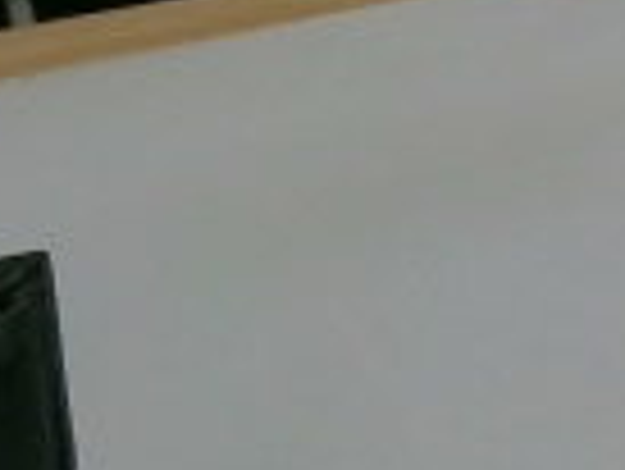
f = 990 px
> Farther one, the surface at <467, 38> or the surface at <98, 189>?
The surface at <467, 38> sits farther back.
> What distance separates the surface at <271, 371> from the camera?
It's about 27.2 centimetres away.
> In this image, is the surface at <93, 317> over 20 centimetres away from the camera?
yes
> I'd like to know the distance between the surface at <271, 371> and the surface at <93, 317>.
Around 5.7 centimetres.
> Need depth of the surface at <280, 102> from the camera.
Close to 39.7 centimetres.
